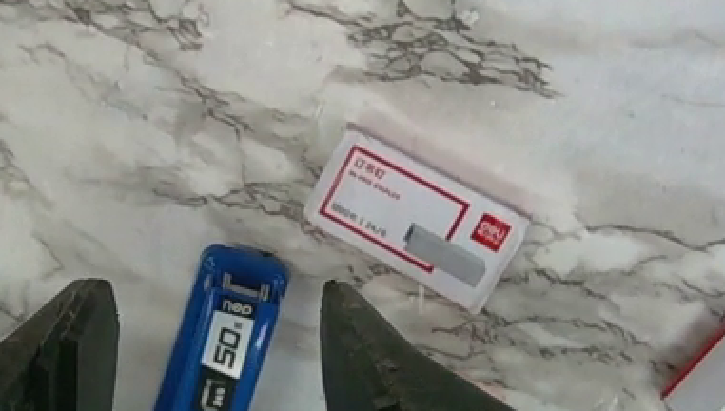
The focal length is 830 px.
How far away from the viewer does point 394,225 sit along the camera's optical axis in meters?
0.28

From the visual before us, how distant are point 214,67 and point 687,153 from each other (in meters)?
0.16

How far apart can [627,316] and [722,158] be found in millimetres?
60

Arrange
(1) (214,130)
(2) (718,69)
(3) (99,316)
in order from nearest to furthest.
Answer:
(3) (99,316)
(2) (718,69)
(1) (214,130)

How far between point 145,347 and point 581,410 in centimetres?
16.1

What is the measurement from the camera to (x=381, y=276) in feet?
0.99

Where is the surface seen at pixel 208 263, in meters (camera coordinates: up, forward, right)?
(-0.020, 0.281, -0.054)

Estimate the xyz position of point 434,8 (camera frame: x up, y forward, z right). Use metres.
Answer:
(0.066, 0.282, 0.023)

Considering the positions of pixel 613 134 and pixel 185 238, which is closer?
pixel 613 134

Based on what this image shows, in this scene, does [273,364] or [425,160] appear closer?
[425,160]

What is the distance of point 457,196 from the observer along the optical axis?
0.908 feet

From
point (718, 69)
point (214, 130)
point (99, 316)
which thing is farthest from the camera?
point (214, 130)

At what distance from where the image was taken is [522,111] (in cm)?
28.5

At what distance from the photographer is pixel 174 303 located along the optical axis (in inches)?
12.25

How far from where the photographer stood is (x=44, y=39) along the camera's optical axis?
0.30m

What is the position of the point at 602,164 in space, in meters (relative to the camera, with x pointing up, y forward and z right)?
(0.014, 0.285, 0.077)

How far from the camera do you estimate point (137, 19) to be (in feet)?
0.96

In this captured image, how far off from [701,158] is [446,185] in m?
0.08

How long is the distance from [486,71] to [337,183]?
2.45 inches

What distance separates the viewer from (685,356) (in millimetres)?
294

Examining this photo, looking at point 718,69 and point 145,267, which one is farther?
point 145,267

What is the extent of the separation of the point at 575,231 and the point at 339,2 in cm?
11.1

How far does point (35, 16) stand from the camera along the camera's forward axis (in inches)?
11.72
